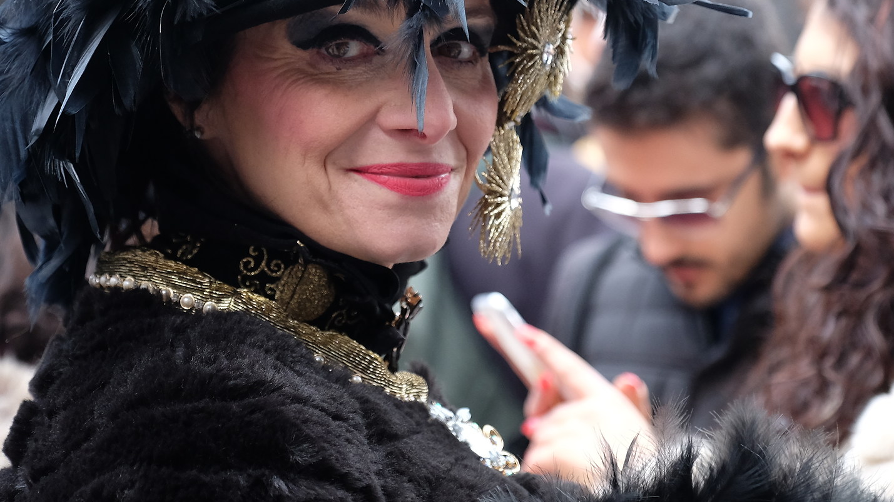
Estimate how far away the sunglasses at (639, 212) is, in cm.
276.5
